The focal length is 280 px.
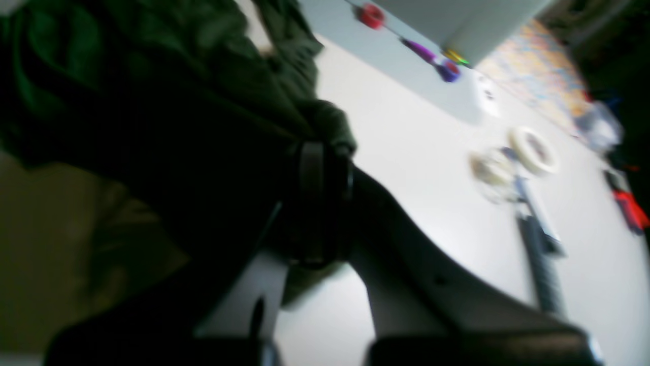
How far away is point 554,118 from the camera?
723mm

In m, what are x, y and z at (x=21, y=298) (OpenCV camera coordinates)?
(-0.188, 0.071, 0.168)

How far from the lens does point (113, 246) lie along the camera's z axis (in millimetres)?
200

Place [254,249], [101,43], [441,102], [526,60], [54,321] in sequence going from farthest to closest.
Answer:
[526,60] → [441,102] → [101,43] → [54,321] → [254,249]

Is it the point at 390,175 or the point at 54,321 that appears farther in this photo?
the point at 390,175

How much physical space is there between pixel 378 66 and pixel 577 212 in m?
0.490

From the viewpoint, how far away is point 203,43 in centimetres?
28.1

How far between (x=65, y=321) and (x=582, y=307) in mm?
618

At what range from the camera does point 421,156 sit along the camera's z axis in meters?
0.408

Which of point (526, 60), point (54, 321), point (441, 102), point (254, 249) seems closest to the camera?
point (254, 249)

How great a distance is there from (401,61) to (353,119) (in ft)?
0.685

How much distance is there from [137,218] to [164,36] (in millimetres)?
181

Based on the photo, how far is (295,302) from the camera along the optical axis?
0.242m

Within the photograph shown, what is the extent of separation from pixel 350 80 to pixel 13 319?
40.7 cm

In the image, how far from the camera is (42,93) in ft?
0.680

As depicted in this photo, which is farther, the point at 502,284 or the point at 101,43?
the point at 502,284

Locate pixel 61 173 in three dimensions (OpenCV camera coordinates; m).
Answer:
(-0.195, -0.007, 0.203)

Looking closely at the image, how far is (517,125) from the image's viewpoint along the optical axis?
1.972ft

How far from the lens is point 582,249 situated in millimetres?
493

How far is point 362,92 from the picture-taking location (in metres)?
0.410

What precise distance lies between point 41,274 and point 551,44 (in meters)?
1.518

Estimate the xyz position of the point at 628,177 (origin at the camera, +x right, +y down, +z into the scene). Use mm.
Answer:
(840, -18, 758)

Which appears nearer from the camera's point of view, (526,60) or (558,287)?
(558,287)
